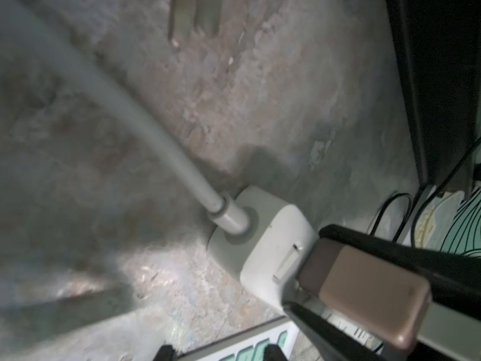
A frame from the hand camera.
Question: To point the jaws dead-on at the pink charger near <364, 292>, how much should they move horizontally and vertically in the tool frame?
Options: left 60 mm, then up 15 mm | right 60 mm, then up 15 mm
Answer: right 60 mm, then up 15 mm

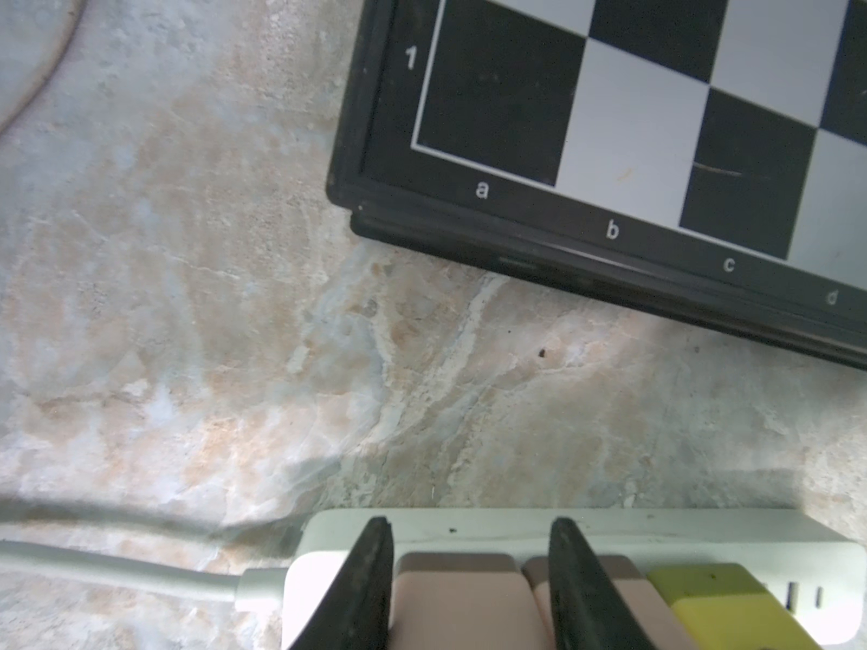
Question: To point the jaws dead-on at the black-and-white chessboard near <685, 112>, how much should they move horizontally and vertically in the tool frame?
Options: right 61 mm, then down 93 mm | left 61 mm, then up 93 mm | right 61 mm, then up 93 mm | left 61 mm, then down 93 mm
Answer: right 61 mm, then up 93 mm

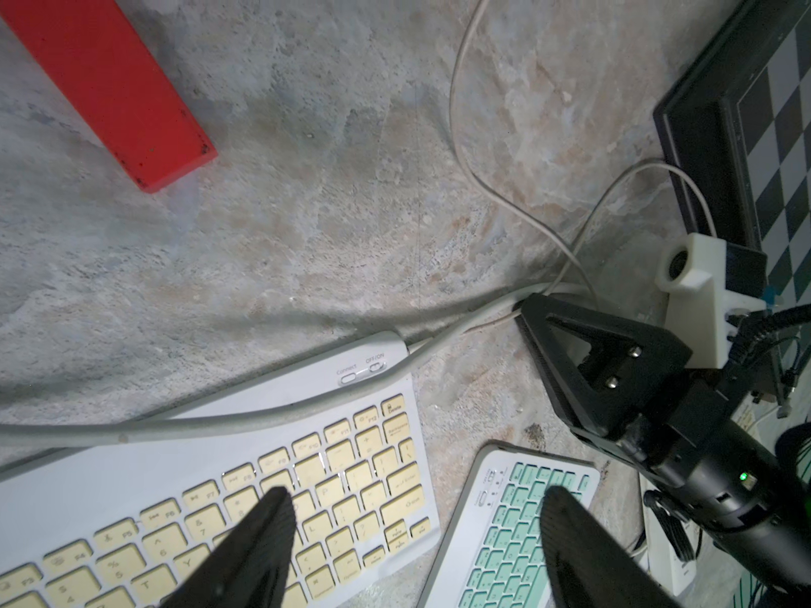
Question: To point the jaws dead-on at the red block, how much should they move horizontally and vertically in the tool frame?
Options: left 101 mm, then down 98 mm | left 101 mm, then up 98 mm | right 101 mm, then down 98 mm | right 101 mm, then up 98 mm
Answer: left 101 mm, then up 98 mm

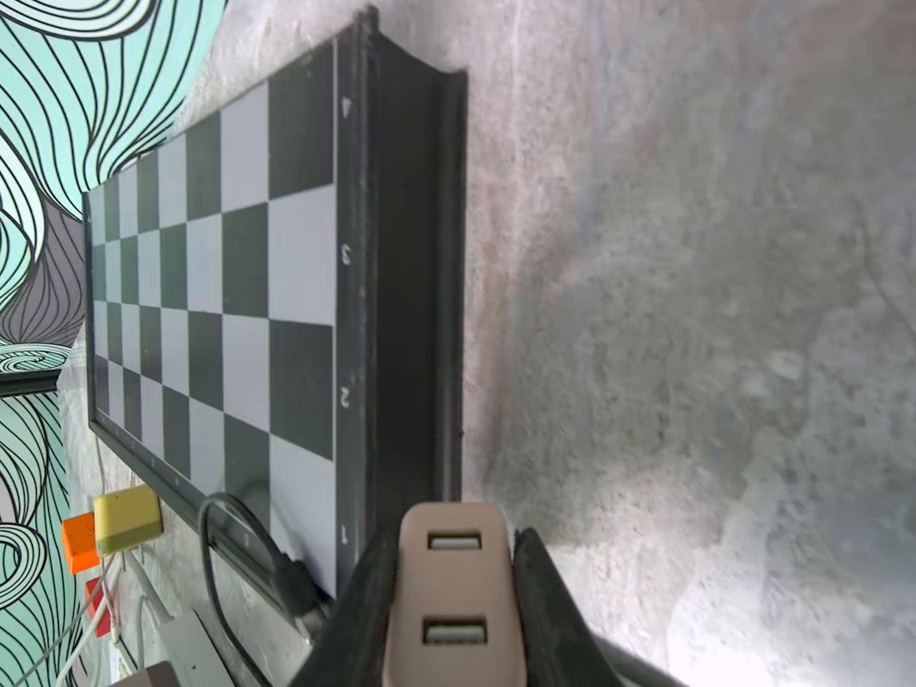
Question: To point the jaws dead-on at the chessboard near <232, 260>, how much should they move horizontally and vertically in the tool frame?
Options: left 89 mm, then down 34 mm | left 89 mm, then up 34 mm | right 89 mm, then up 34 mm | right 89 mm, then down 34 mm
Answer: left 89 mm, then up 34 mm

